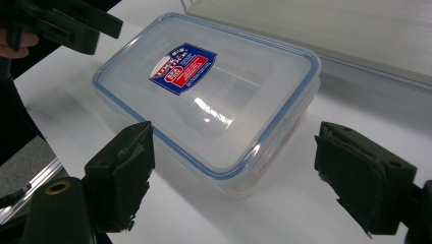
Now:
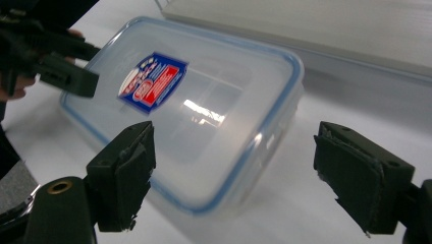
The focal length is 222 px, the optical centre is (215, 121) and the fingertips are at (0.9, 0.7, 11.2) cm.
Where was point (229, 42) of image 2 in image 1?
[254, 40]
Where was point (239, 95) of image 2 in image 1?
[259, 87]
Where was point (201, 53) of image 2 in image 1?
[228, 47]
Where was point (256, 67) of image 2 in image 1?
[277, 63]
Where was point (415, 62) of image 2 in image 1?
[418, 71]
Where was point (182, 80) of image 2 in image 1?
[210, 69]
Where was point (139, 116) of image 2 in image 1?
[168, 96]
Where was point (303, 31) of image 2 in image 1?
[319, 38]
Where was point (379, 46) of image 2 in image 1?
[387, 55]
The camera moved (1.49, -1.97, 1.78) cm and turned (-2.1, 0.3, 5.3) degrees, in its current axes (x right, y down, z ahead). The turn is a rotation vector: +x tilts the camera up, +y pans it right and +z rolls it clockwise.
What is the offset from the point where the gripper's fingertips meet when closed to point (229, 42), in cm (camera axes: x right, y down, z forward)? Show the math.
In image 1: (254, 40)
Lens distortion: small
Without the rotation = (254, 40) rotated by (2.1, -0.3, -5.3) degrees = (245, 27)
Shift in x = 245 - 229 = 16 px
Pixels from centre = 245 - 215 = 30 px
Depth = (focal length · move right - pixels from centre · move ahead) / shift = (222 · 1.49 - 30 · 1.78) / 16 = (330.78 - 53.4) / 16 = 277.38 / 16 = 17.3 cm
Right of the camera = (x - centre x) · depth / focal length = (229 - 215) · 17.3 / 222 = 1.1 cm
Down from the camera = (y - centre y) · depth / focal length = (42 - 121) · 17.3 / 222 = -6.2 cm
Offset = (right, down, depth) - fingertips = (1.1, -6.2, 17.3) - (0.9, 0.7, 11.2) = (0.2, -6.9, 6.1) cm
Is that point where the fingertips would close? no
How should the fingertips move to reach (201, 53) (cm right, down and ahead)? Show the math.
In image 1: (228, 47)
Lens distortion: small
Without the rotation = (228, 47) rotated by (2.1, -0.3, -5.3) degrees = (220, 37)
Shift in x = 220 - 201 = 19 px
Pixels from centre = 220 - 215 = 5 px
Depth = (focal length · move right - pixels from centre · move ahead) / shift = (222 · 1.49 - 5 · 1.78) / 19 = (330.78 - 8.9) / 19 = 321.88 / 19 = 16.9 cm
Right of the camera = (x - centre x) · depth / focal length = (201 - 215) · 16.9 / 222 = -1.1 cm
Down from the camera = (y - centre y) · depth / focal length = (53 - 121) · 16.9 / 222 = -5.2 cm
Offset = (right, down, depth) - fingertips = (-1.1, -5.2, 16.9) - (0.9, 0.7, 11.2) = (-2.0, -5.9, 5.7) cm
Is that point where the fingertips would close? no
